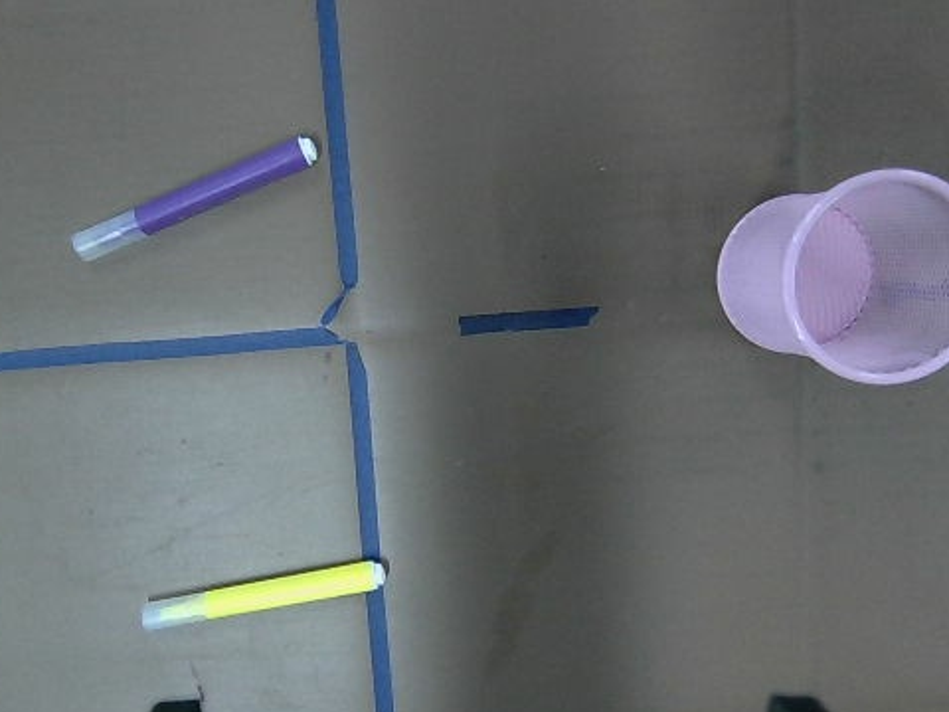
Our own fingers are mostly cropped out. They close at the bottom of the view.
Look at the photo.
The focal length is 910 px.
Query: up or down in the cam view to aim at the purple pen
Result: Up.
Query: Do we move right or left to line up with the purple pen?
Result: Left.
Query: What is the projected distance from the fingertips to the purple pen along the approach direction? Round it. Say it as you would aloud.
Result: Thirteen inches.
